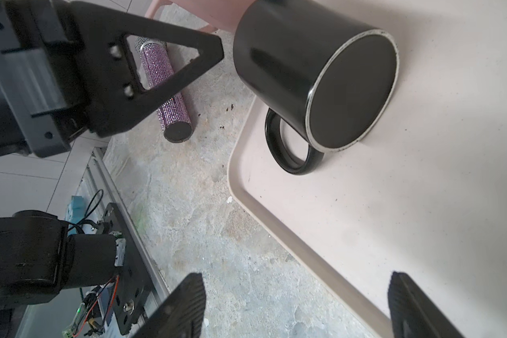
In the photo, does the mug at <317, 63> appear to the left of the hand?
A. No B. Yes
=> A. No
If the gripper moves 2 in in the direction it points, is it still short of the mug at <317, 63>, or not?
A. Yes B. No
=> A. Yes
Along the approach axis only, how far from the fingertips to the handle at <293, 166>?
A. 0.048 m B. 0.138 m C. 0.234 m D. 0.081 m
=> B. 0.138 m
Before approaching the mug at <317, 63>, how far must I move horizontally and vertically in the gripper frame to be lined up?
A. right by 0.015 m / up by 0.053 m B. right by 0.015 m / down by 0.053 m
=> A. right by 0.015 m / up by 0.053 m
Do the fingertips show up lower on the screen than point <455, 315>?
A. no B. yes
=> A. no
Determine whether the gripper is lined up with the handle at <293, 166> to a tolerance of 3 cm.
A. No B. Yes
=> A. No
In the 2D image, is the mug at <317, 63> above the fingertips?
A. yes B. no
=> A. yes
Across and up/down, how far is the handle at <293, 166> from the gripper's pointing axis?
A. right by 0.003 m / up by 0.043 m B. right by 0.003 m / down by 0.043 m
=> B. right by 0.003 m / down by 0.043 m
